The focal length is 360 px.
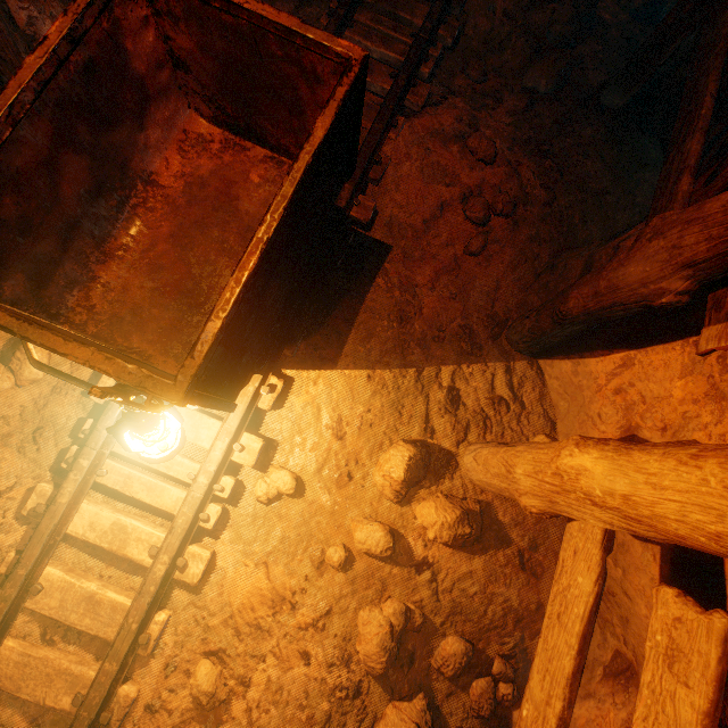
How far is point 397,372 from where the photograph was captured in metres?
2.79

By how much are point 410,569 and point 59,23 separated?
10.5 feet

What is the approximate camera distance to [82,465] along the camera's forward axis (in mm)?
2258

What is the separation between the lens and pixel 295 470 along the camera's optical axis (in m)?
2.62

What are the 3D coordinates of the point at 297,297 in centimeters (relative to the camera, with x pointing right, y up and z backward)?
(-46, 46, -253)

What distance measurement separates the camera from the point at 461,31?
11.5 feet

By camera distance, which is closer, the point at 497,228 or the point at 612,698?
the point at 612,698

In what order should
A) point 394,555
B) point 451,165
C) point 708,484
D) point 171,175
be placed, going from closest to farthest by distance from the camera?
point 708,484, point 171,175, point 394,555, point 451,165

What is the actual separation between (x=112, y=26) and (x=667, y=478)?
2.59 meters

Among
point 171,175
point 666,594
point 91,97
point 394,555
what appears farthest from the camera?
point 394,555

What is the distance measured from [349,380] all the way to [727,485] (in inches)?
81.0

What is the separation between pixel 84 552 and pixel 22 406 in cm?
111

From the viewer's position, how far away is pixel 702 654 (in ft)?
3.76

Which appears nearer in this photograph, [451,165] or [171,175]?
[171,175]

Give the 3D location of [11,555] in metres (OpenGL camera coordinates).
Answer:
(-2.14, -1.16, -2.21)

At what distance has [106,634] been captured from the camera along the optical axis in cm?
219

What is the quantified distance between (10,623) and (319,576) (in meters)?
1.80

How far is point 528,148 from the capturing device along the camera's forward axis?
10.8 ft

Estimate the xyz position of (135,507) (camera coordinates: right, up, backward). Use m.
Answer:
(-1.54, -0.97, -2.46)

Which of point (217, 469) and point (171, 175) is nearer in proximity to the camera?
point (171, 175)

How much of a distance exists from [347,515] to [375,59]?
398 centimetres

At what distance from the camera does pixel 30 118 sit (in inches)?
51.0

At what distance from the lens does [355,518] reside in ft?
8.44
